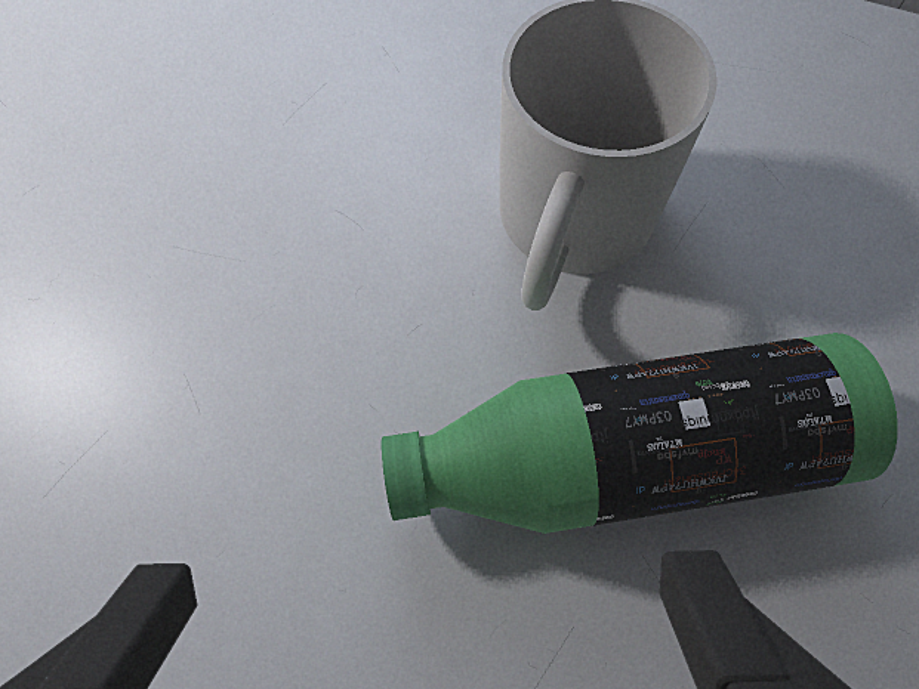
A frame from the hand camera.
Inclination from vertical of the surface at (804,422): 70 degrees
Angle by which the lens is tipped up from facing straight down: 24 degrees
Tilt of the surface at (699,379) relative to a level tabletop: 24 degrees
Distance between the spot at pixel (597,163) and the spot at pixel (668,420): 4 inches
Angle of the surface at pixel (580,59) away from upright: 1 degree
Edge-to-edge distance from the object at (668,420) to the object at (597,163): 1 inch
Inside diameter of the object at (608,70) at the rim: 3 inches
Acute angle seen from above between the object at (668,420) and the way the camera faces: 84 degrees
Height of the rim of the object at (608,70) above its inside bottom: 3 inches
